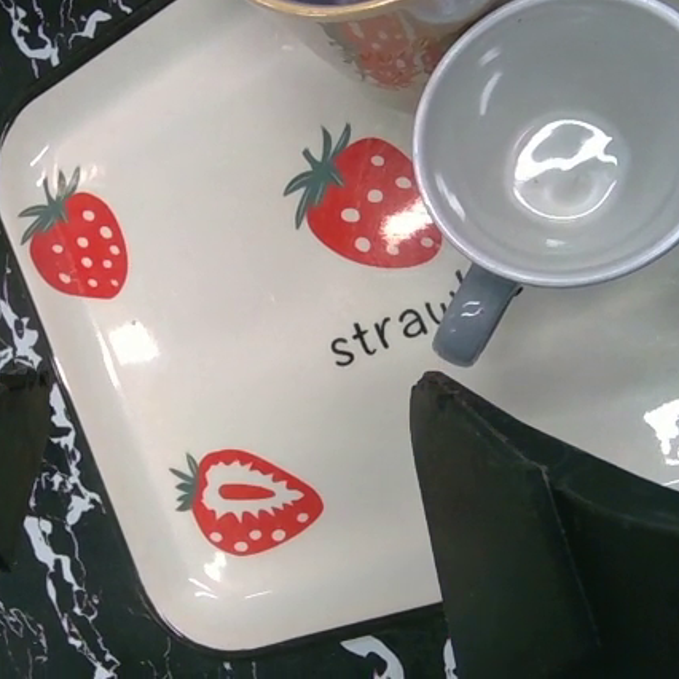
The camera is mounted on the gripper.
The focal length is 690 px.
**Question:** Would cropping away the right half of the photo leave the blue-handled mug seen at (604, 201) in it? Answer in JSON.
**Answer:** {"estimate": "no"}

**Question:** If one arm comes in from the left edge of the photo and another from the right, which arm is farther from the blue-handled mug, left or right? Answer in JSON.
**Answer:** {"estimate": "left"}

